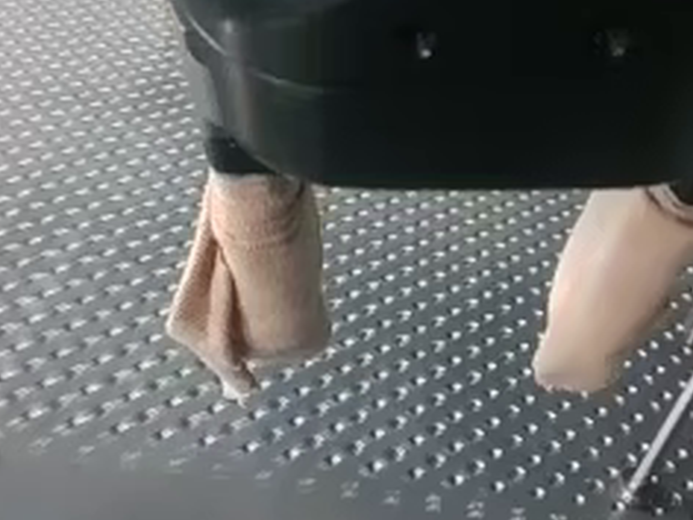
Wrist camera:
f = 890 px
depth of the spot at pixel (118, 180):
56.3cm
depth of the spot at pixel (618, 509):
42.4cm
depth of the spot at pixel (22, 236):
51.0cm
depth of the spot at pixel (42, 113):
60.7cm
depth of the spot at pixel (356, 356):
47.6cm
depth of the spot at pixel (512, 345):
50.0cm
